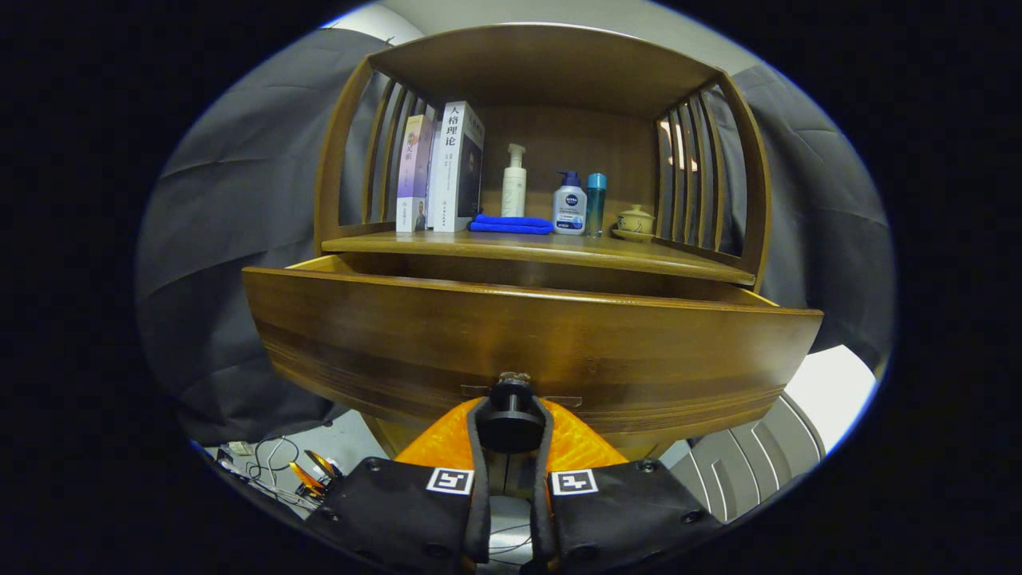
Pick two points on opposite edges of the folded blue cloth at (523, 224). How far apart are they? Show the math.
Real span: about 13.8 cm
Opposite edges: (470, 222), (554, 226)
Span in the image = sqrt((554 - 470)^2 + (226 - 222)^2) = 84 px
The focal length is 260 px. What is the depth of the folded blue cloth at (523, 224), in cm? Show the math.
Depth = focal length * real span / span in the image = 260 * 13.8 / 84 = 42.7 cm
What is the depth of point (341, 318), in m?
0.153
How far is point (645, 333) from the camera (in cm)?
14.0
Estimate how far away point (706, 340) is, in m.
0.139
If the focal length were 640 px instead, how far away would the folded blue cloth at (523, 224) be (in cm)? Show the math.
Depth = focal length * real span / span in the image = 640 * 13.8 / 84 = 105.1 cm
